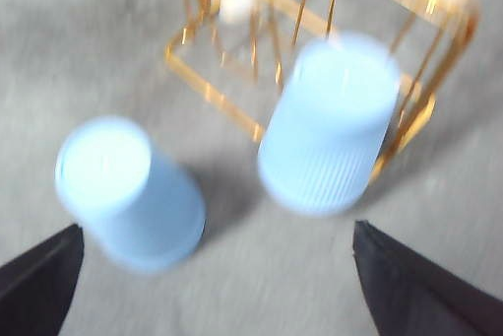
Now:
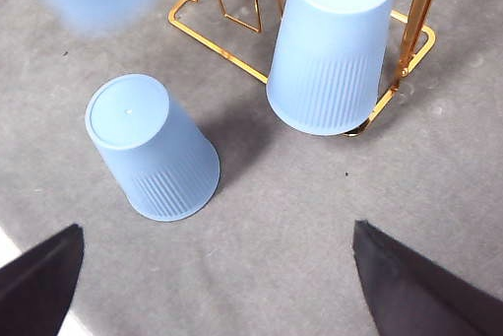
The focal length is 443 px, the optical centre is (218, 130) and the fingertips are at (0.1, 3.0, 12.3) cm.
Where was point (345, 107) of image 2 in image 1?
[338, 188]
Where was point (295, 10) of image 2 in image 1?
[294, 100]
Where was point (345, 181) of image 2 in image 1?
[330, 248]
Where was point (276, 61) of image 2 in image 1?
[270, 133]
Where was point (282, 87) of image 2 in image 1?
[275, 163]
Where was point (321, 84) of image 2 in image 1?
[315, 169]
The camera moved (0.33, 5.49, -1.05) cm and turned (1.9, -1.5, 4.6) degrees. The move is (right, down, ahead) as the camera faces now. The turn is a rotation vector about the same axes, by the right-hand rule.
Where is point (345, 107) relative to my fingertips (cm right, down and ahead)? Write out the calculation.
Same point in image 1: (338, 188)
Lens distortion: small
Corrected for the turn = (338, 188) rotated by (-1.9, 1.5, -4.6) degrees = (356, 193)
Disparity in y = 193 - 107 = 86 px
Pixels from centre = 193 - 130 = 63 px
Depth = (focal length · move down - pixels from centre · move ahead) / disparity = (443 · 5.49 - 63 · (-1.05)) / 86 = (2432.07 - (-66.15)) / 86 = 2498.22 / 86 = 29.0 cm
Right of the camera = (x - centre x) · depth / focal length = (345 - 218) · 29.0 / 443 = 8.3 cm
Down from the camera = (y - centre y) · depth / focal length = (107 - 130) · 29.0 / 443 = -1.5 cm
Offset = (right, down, depth) - fingertips = (8.3, -1.5, 29.0) - (0.1, 3.0, 12.3) = (8.2, -4.5, 16.7) cm
Is that point where the fingertips would close? no
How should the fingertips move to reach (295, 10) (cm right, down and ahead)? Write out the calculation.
Same point in image 1: (294, 100)
Lens distortion: small
Corrected for the turn = (294, 100) rotated by (-1.9, 1.5, -4.6) degrees = (304, 108)
Disparity in y = 108 - 10 = 98 px
Pixels from centre = 108 - 130 = -22 px
Depth = (focal length · move down - pixels from centre · move ahead) / disparity = (443 · 5.49 - (-22) · (-1.05)) / 98 = (2432.07 - 23.1) / 98 = 2408.97 / 98 = 24.6 cm
Right of the camera = (x - centre x) · depth / focal length = (295 - 218) · 24.6 / 443 = 4.3 cm
Down from the camera = (y - centre y) · depth / focal length = (10 - 130) · 24.6 / 443 = -6.7 cm
Offset = (right, down, depth) - fingertips = (4.3, -6.7, 24.6) - (0.1, 3.0, 12.3) = (4.2, -9.7, 12.3) cm
Is that point where the fingertips would close? no
